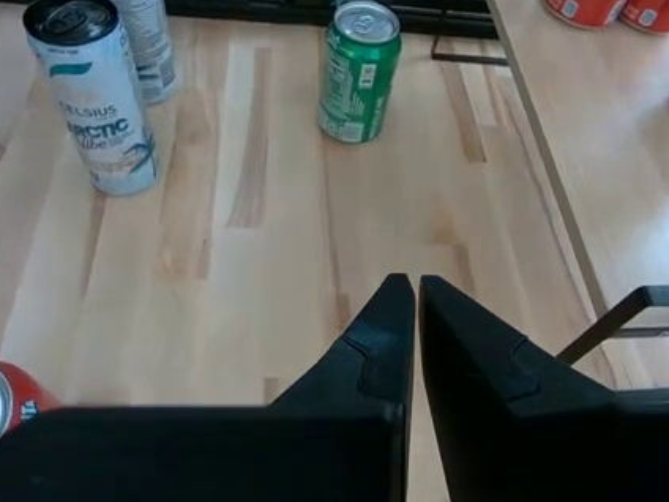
- estimated depth of the green can at (x=365, y=30): 415 mm.
- the green can at (x=365, y=30) width estimate: 60 mm.
- the green can at (x=365, y=30) length estimate: 127 mm.
